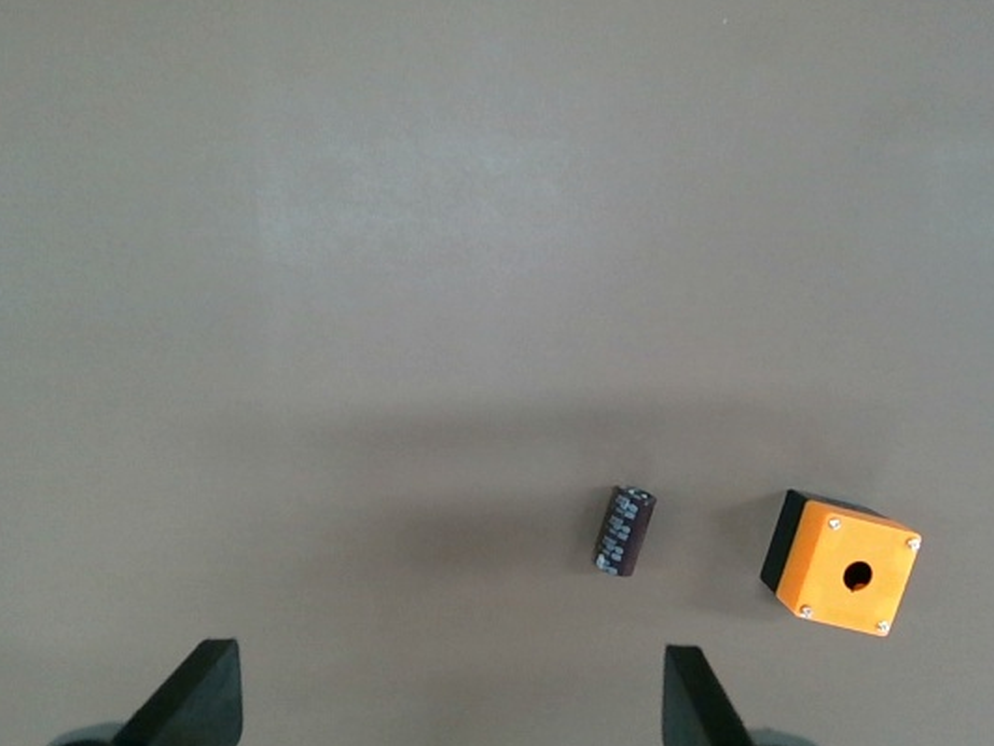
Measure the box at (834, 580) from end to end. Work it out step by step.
Physical span ~ 8.3 cm
Edge pixels: (822, 622), (856, 509)
Span in pixels = sqrt((856 - 822)**2 + (622 - 509)**2) = 118 px
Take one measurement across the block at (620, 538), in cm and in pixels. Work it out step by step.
Physical span ~ 6.7 cm
Edge pixels: (609, 574), (636, 488)
Span in pixels = sqrt((636 - 609)**2 + (574 - 488)**2) = 90 px
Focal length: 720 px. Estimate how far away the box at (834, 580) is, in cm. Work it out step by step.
Distance = focal length * physical span / span in pixels = 720 * 8.3 / 118 = 50.6 cm
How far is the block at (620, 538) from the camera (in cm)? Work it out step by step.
Distance = focal length * physical span / span in pixels = 720 * 6.7 / 90 = 53.6 cm
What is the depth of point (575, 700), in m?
0.574
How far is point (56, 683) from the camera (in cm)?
55.0
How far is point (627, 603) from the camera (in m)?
0.563
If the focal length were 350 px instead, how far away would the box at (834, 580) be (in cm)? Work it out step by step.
Distance = focal length * physical span / span in pixels = 350 * 8.3 / 118 = 24.6 cm
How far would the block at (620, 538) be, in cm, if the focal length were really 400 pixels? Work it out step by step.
Distance = focal length * physical span / span in pixels = 400 * 6.7 / 90 = 29.8 cm
